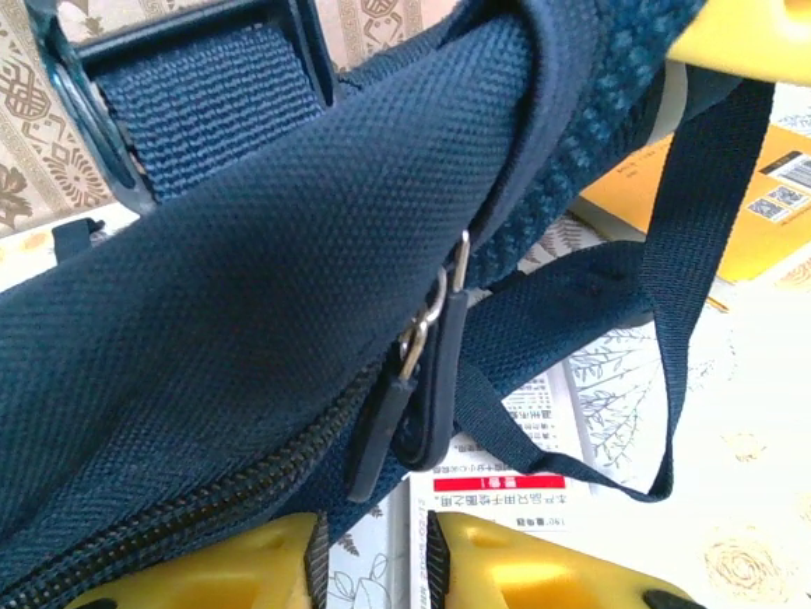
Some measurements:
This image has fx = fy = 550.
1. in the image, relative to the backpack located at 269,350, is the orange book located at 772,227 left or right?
Right
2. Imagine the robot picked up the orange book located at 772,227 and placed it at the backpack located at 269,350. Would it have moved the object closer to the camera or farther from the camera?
Closer
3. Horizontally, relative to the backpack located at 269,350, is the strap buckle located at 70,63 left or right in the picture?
Left
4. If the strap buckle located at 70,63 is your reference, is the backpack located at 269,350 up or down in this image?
Down
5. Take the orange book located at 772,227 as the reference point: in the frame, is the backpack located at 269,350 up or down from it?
Down
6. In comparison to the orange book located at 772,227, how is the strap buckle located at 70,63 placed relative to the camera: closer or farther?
Closer
